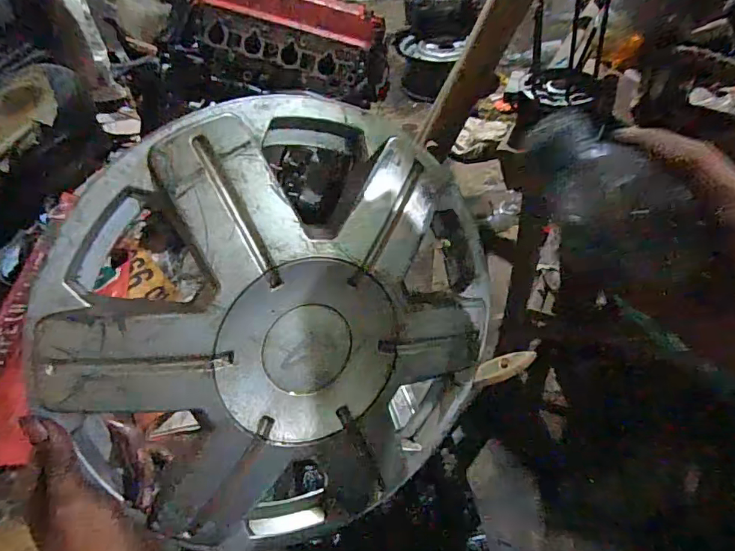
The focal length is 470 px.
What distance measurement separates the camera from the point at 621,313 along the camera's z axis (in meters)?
0.744

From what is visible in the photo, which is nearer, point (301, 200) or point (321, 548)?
point (301, 200)

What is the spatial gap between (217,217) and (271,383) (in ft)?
0.423

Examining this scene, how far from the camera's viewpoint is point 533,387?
87.3 centimetres

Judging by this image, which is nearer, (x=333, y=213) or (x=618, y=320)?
(x=333, y=213)

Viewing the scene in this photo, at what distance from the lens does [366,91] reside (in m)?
1.088

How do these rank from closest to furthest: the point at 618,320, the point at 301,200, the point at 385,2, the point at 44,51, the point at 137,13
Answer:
the point at 301,200, the point at 618,320, the point at 44,51, the point at 137,13, the point at 385,2

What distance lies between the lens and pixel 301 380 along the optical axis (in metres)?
0.360

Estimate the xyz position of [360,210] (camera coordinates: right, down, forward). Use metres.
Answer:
(-0.006, -0.048, 0.346)

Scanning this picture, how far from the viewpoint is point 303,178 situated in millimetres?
334

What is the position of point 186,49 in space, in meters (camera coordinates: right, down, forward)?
(-0.429, -0.535, 1.096)

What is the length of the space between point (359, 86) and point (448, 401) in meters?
0.844

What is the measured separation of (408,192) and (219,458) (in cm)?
26.2

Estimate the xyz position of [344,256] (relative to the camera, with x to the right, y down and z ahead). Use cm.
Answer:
(-1.8, -1.4, 34.3)

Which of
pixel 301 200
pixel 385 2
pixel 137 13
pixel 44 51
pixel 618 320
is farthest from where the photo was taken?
pixel 385 2

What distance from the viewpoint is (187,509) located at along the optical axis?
0.351 meters

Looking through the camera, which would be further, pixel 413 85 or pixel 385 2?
pixel 385 2

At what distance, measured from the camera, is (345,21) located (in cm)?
105.2

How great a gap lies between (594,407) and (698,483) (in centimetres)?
16.9

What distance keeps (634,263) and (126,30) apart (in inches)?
74.81

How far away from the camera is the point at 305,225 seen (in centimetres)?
32.7

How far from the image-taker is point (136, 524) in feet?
1.059

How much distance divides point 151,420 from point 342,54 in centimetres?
95.3
